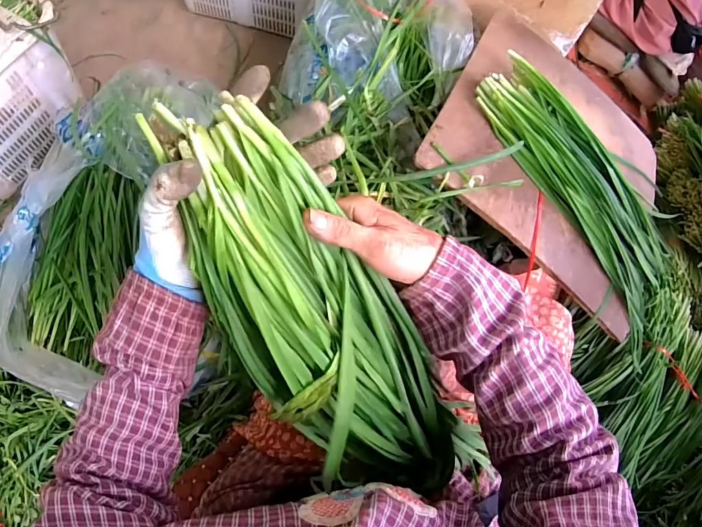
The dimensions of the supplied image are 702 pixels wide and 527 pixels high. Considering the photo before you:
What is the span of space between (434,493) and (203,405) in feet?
1.356

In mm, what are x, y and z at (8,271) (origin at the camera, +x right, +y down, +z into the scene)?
(-544, 13, 519)

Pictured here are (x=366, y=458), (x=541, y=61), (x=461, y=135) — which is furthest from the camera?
(x=541, y=61)

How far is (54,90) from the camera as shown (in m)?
0.676

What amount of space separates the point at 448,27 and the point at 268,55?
0.535 m

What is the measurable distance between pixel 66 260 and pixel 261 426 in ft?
1.438

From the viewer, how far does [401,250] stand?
0.294 meters

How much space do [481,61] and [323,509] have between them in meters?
0.618

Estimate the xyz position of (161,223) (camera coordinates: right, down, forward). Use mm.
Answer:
(-120, -26, 250)

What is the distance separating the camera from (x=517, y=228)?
1.725 feet

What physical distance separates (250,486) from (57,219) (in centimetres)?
50.3

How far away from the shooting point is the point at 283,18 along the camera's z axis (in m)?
0.920

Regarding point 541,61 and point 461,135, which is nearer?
point 461,135

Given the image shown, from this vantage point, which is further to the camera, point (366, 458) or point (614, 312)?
point (614, 312)

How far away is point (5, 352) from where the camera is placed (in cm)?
48.6

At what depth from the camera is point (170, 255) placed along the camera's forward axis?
273 millimetres

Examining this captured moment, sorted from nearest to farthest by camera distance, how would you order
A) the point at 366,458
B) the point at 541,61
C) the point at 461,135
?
the point at 366,458 → the point at 461,135 → the point at 541,61

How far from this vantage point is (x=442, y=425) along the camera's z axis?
1.235 ft

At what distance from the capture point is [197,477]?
0.467 metres

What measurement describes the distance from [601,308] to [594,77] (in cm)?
105.5

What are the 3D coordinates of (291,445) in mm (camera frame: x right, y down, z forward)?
(-59, 202, 440)

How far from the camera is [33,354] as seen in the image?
54.7 centimetres
